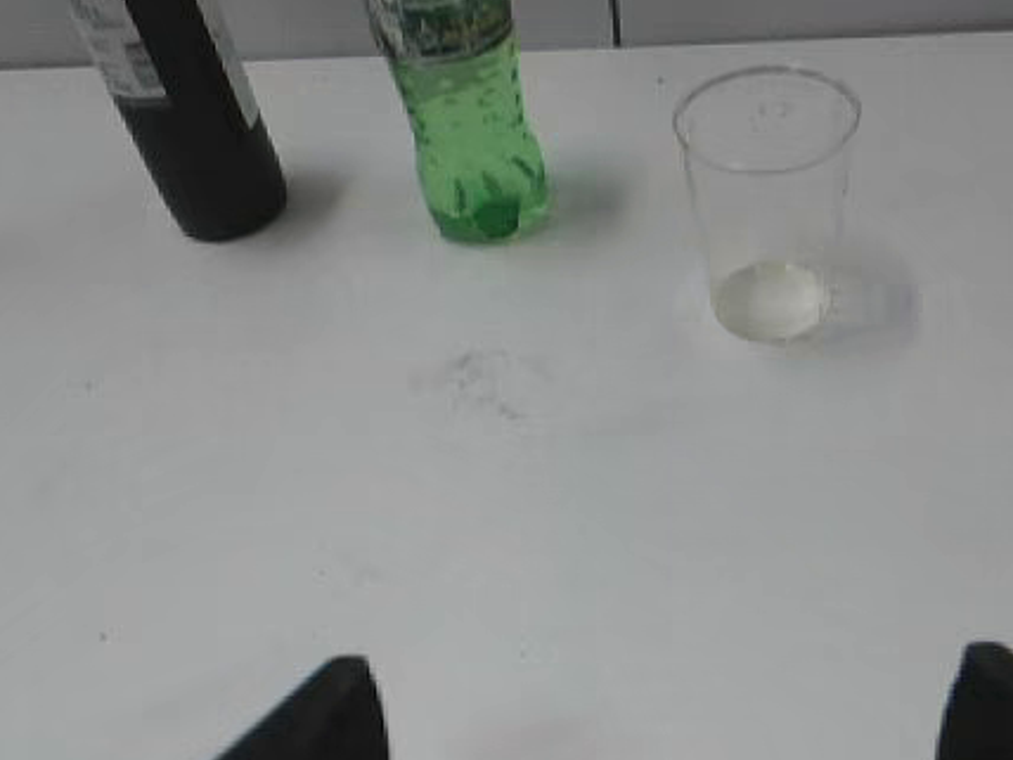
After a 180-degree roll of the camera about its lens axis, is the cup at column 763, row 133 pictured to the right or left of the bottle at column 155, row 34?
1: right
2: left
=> 2: left
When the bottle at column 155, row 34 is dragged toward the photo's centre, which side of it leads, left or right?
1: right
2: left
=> 1: right
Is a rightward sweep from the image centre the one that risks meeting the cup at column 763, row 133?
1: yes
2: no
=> 1: yes
